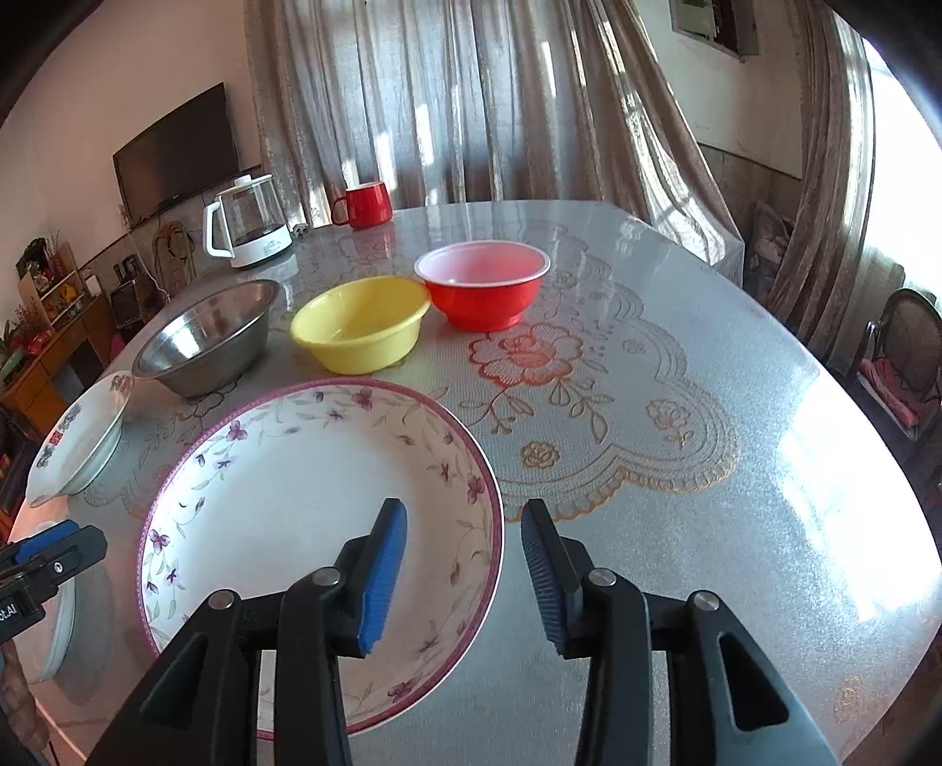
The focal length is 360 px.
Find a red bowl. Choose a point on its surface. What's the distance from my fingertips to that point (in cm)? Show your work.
Where the fingertips would meet: at (465, 511), depth: about 12.9 cm
Red bowl: at (478, 296), depth: about 26.3 cm
Forward = object depth - fingertip depth = 26.3 - 12.9 = 13.4 cm
Right of the fingertips: about 1.1 cm
Down from the fingertips: about -12.3 cm
Straight-line distance = sqrt(forward^2 + right^2 + down^2) = sqrt(13.4^2 + 1.1^2 + (-12.3)^2) = 18.2 cm
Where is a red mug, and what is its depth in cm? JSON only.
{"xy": [368, 203], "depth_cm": 59.1}
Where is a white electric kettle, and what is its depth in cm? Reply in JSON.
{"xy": [253, 227], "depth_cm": 52.9}
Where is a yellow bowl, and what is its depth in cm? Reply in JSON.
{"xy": [361, 325], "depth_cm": 31.1}
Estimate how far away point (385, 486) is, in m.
0.19
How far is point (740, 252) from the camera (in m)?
1.35
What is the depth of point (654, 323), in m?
0.30
